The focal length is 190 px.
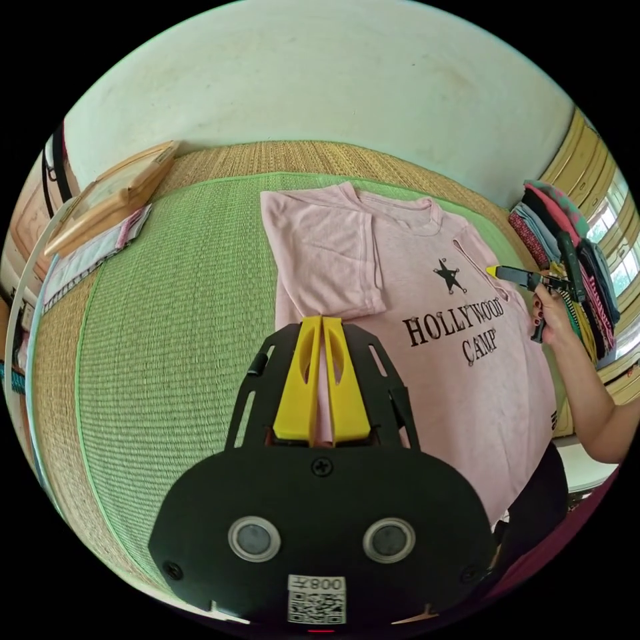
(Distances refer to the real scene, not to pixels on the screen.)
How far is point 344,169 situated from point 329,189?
182 mm

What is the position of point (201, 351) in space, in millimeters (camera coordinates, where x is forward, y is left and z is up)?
(216, 160, -34)

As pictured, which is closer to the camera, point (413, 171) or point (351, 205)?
point (351, 205)

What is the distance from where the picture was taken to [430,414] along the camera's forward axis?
9.12 inches

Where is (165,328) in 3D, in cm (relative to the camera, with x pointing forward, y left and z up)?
(21.5, 22.7, -0.4)

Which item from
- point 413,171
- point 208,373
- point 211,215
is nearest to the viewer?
point 208,373

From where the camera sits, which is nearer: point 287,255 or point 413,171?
point 287,255

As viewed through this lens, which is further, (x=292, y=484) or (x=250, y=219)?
(x=250, y=219)

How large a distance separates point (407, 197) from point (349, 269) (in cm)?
41.1

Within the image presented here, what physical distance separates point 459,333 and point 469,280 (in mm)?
168

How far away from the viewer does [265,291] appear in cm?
26.6

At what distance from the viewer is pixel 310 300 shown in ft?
0.866

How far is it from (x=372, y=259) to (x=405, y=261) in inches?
2.93

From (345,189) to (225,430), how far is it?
53.2 cm

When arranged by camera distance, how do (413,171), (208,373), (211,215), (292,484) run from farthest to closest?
(413,171)
(211,215)
(208,373)
(292,484)

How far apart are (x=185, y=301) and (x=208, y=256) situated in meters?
0.089

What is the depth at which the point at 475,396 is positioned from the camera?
252 millimetres

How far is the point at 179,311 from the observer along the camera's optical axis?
229 millimetres

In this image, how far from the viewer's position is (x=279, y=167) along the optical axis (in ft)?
1.334

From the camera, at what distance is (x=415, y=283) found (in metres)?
0.317

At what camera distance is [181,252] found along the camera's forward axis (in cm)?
26.5

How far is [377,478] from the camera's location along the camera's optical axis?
0.142ft

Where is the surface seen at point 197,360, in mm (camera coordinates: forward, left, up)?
(211, 163, -45)
